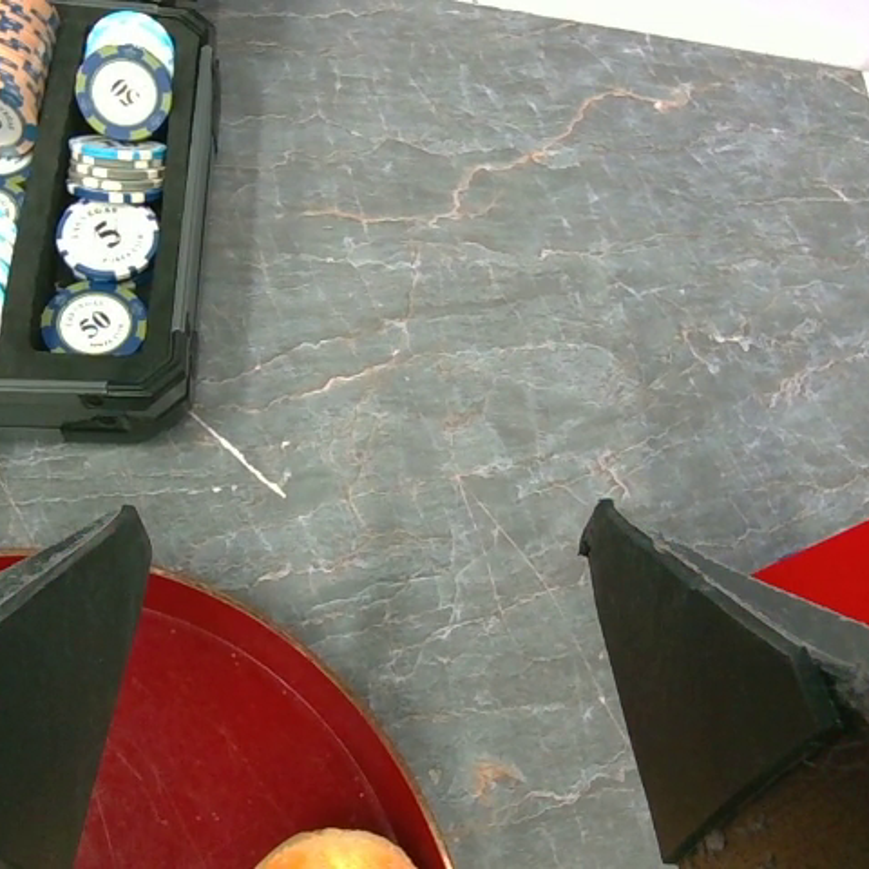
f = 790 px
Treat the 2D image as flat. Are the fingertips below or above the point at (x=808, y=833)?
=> above
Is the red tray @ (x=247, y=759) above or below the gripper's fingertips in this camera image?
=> below
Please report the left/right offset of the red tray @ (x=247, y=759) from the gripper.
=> left by 4.4 cm
